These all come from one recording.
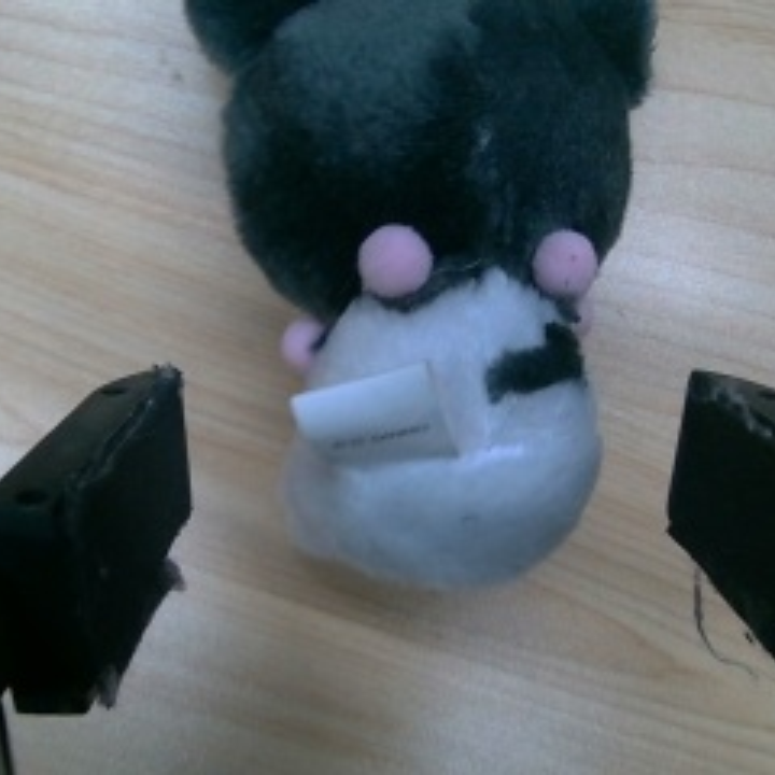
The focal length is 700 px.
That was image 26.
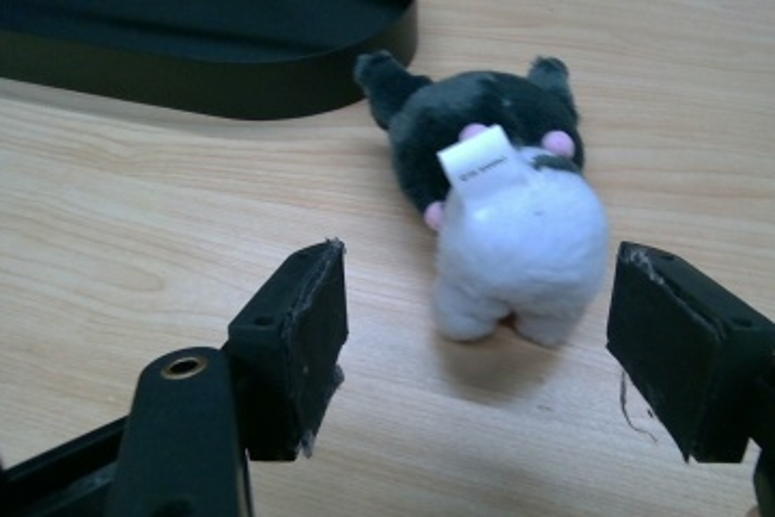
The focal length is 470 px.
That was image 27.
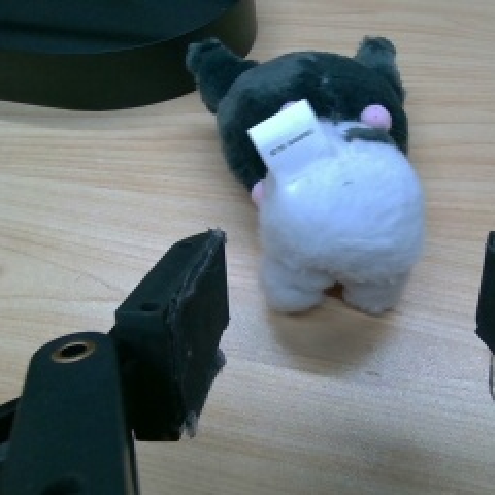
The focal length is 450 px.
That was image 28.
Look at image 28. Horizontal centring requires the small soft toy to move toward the left.
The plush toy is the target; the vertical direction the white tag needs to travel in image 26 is up.
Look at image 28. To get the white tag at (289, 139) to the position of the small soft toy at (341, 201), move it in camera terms 1.3cm to the right, 1.6cm down and 0.1cm back.
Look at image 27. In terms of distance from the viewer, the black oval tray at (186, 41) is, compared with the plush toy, farther.
